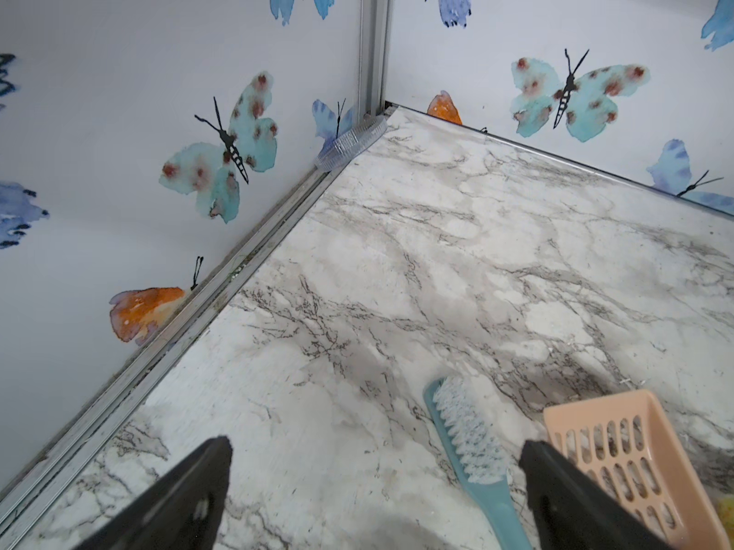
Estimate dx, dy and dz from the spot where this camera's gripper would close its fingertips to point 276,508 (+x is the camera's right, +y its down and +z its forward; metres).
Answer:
(-0.058, 0.083, 0.096)

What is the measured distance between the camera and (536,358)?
0.25 meters

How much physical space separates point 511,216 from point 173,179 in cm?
34.7

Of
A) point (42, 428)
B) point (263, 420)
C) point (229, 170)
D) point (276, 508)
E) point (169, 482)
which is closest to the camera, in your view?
point (169, 482)

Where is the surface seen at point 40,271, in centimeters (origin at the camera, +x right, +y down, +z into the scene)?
(-22.7, -0.2, 22.1)

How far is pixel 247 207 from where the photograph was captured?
0.38 metres

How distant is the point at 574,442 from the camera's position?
205mm

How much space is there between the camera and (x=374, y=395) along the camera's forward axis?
0.23 m

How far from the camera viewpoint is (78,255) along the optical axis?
23.8 cm

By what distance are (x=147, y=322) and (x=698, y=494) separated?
0.44 m

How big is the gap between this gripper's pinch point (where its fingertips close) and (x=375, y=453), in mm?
131

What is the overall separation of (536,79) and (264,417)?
1.554ft

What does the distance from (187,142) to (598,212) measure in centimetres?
44.6

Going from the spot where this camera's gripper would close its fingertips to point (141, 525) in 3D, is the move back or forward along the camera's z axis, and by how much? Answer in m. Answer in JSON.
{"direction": "back", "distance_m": 0.032}

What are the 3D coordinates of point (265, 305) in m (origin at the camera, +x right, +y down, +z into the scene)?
(-0.088, 0.025, 0.272)

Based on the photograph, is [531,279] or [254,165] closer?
[531,279]

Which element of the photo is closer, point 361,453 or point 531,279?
point 361,453

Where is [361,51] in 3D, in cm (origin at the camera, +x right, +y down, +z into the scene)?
(-0.7, -29.9, 44.7)

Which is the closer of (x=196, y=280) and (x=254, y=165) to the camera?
(x=196, y=280)

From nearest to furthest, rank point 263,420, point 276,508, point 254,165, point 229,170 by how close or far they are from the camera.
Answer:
point 276,508 → point 263,420 → point 229,170 → point 254,165

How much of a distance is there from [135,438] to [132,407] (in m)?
0.02

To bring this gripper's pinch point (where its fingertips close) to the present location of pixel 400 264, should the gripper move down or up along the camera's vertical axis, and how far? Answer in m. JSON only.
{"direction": "up", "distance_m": 0.061}

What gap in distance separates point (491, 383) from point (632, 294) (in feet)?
0.60

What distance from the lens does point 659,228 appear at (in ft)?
1.14

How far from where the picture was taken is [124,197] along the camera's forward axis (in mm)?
254

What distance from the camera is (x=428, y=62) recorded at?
0.44 m

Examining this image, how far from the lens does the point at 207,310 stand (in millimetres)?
269
